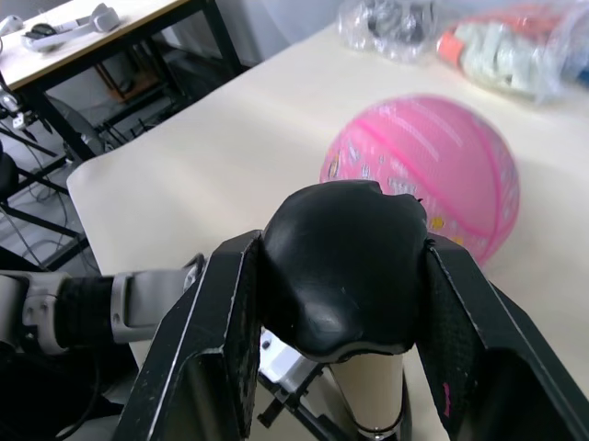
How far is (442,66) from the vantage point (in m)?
0.630

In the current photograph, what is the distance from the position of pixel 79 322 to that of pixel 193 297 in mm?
286

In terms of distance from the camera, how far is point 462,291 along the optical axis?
6.6 centimetres

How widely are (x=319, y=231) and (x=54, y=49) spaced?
64.48 inches

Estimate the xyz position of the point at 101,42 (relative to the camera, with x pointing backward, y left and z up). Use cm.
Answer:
(-125.6, 69.3, 62.7)

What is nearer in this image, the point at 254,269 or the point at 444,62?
the point at 254,269

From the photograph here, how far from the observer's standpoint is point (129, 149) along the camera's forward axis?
29.24 inches

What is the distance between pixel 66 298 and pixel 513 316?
1.086ft

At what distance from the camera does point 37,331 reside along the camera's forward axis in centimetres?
28.3

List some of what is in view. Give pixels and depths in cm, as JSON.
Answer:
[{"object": "ball", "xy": [433, 165], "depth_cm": 27.4}, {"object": "black handle", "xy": [343, 267], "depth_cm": 7.5}]

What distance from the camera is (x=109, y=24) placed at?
1.287 metres

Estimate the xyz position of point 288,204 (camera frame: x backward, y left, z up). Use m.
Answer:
(-0.094, 0.002, 0.004)

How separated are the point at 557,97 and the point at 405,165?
0.377 metres

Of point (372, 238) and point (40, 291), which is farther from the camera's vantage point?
point (40, 291)

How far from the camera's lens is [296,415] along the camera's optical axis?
0.226 meters

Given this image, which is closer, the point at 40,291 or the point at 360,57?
the point at 40,291

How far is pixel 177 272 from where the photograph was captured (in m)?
0.327

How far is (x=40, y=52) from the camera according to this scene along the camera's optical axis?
1.321m
